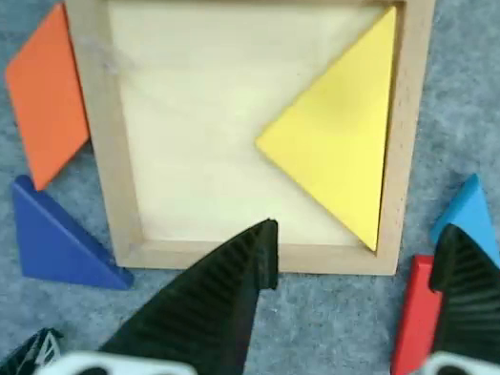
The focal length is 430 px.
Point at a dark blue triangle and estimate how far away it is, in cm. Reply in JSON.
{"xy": [53, 241], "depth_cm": 18.2}
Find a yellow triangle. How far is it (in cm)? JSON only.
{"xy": [339, 146], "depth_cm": 16.2}
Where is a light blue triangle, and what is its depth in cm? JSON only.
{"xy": [469, 215], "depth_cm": 17.1}
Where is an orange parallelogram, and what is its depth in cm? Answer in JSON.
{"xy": [46, 110], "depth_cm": 15.9}
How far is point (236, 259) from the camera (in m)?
0.105
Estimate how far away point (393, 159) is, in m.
0.163
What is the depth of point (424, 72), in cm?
15.0
